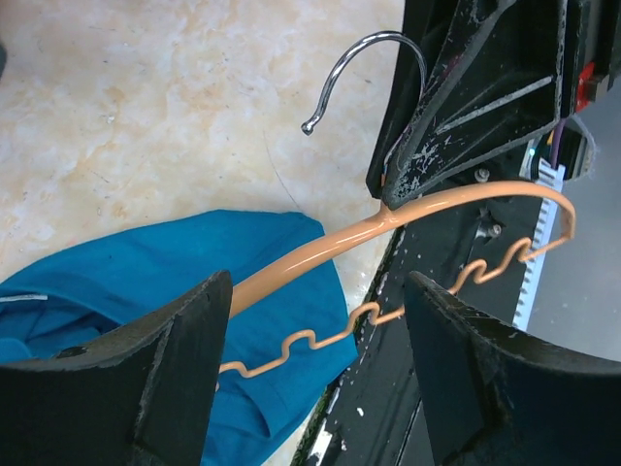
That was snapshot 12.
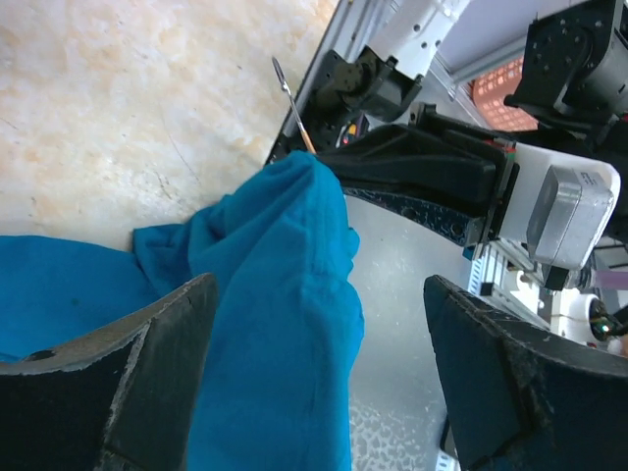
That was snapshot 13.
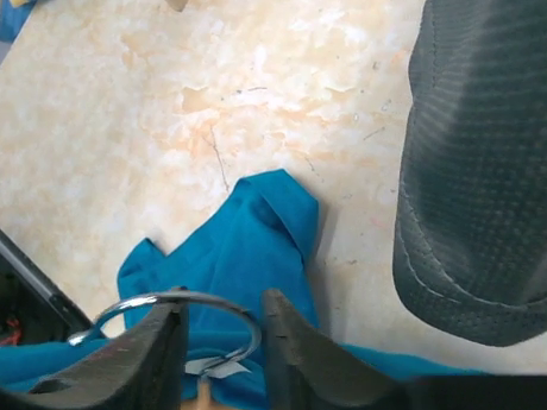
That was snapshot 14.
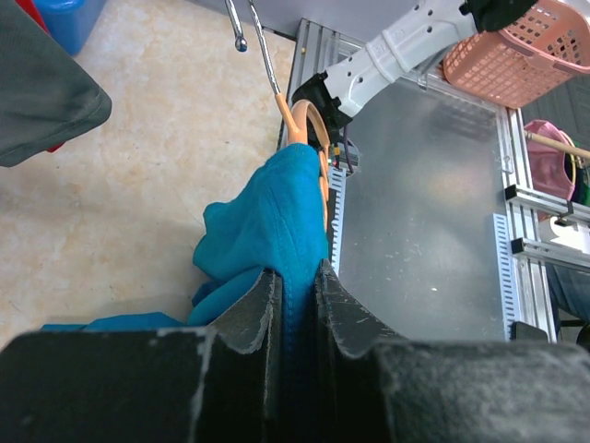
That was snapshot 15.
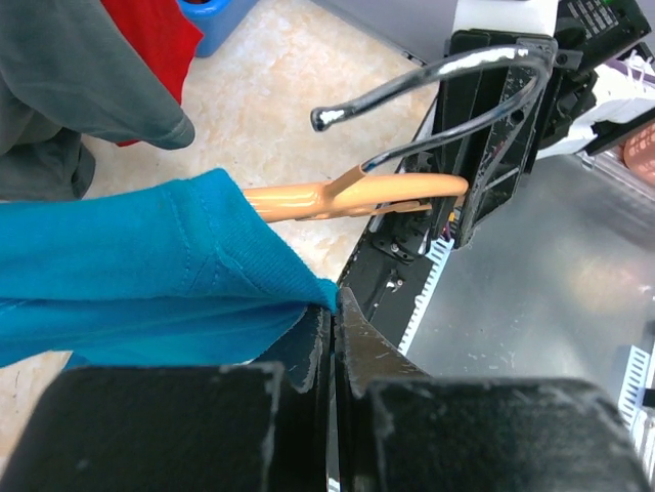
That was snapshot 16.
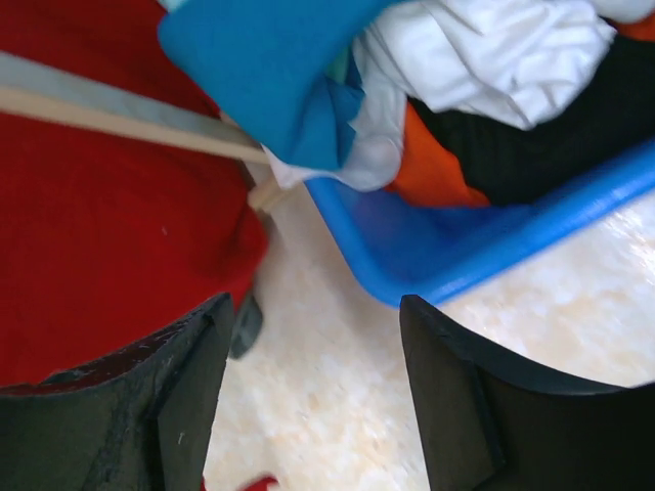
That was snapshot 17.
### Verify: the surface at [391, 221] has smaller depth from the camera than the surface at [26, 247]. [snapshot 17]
no

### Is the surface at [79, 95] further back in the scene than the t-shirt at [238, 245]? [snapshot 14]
yes

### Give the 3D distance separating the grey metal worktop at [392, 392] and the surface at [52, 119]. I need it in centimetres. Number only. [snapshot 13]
55.9

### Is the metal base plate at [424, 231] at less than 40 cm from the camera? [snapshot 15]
no

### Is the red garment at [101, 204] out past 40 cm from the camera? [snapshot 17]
no

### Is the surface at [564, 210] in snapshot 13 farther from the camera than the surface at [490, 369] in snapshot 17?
yes

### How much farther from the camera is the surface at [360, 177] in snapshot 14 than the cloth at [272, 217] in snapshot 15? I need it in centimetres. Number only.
24.6

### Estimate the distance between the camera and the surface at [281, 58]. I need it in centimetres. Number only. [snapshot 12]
37.9

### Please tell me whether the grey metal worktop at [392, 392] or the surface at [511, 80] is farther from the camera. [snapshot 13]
surface at [511, 80]

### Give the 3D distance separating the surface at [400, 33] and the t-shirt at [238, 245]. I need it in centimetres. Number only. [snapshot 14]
22.3

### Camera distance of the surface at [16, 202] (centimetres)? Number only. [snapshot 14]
53.6

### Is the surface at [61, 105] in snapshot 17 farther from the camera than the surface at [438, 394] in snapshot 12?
yes

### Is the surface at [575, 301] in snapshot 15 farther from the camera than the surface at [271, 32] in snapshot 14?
yes

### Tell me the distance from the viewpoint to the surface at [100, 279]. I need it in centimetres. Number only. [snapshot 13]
34.7

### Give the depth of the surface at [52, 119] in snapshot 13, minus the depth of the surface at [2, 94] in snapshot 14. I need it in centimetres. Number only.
-23.3

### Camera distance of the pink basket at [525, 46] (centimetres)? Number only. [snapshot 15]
70.6

